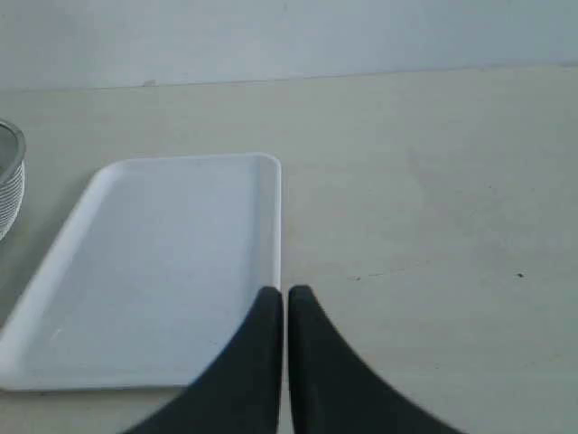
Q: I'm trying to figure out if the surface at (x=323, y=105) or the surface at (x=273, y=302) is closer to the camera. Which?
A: The surface at (x=273, y=302) is the nearer one.
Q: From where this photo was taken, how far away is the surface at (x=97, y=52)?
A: It's 68.5 cm away.
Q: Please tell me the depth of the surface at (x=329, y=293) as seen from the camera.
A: 35.6 cm, roughly.
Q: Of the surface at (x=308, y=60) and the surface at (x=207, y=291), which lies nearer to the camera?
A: The surface at (x=207, y=291) sits closer.
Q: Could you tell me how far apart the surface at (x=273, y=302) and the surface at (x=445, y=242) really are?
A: roughly 32.4 cm
